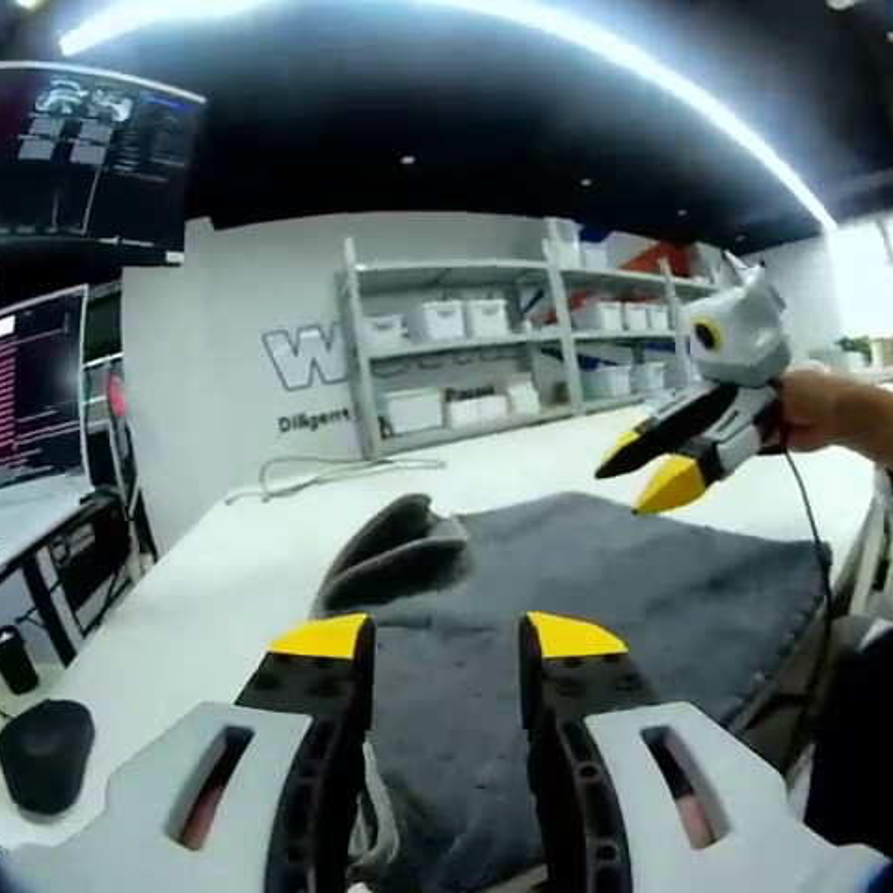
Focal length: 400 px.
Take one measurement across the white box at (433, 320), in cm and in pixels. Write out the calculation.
Real size ≈ 36.9 cm
Endpoints: (407, 323), (463, 318)
Size in the image = √((463 − 407)² + (323 − 318)²) = 56 px
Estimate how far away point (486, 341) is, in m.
2.481
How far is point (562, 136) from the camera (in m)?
2.169
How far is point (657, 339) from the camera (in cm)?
360.4
